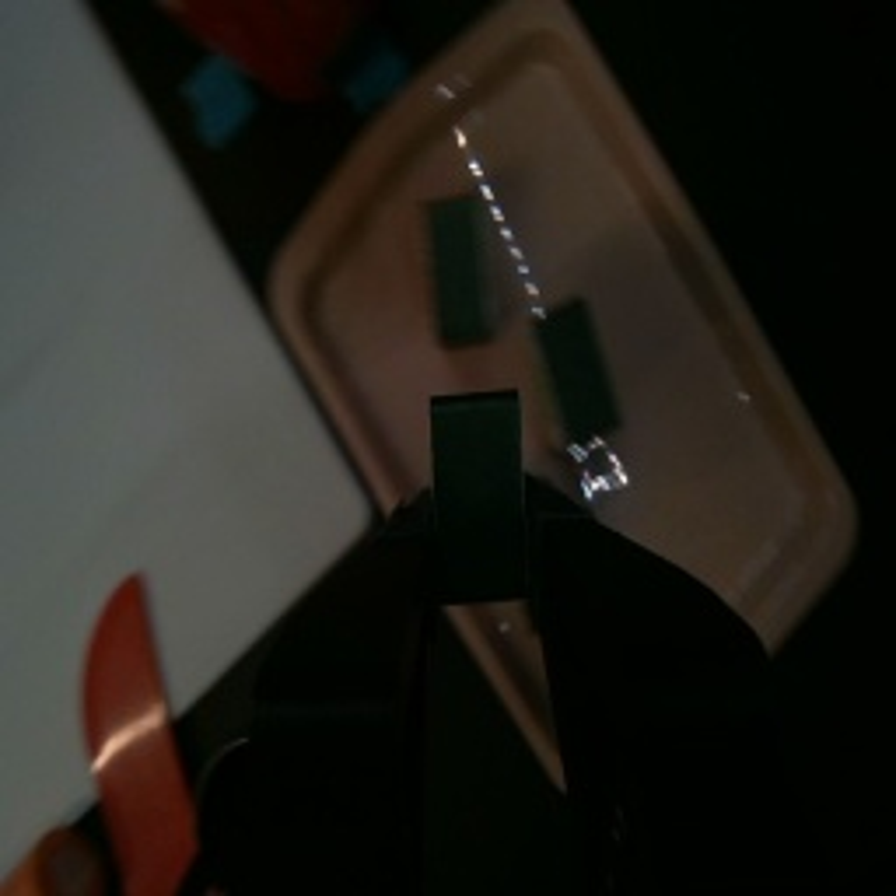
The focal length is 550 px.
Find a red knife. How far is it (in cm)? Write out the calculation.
Pixel: (148, 806)
Opposite edges: (87, 749), (169, 731)
Span in the image = sqrt((169 - 87)**2 + (749 - 731)**2) = 84 px
Actual span ~ 3.8 cm
Distance = focal length * actual span / span in the image = 550 * 3.8 / 84 = 24.9 cm
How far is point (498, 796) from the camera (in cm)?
24.0
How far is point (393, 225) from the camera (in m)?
0.23
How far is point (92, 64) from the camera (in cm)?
22.8
